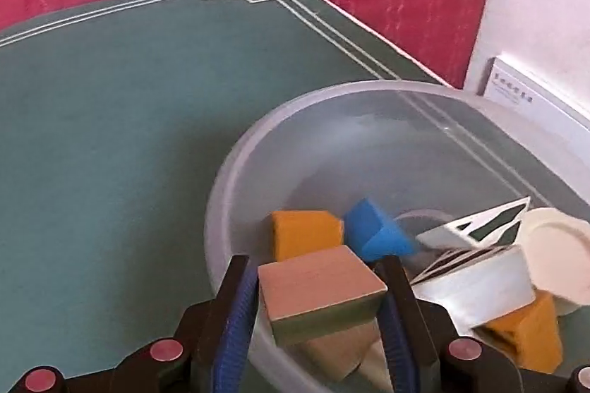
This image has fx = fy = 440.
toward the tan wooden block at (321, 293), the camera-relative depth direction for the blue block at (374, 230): closer
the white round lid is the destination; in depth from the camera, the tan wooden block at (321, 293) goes farther
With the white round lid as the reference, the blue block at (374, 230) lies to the left in the picture.
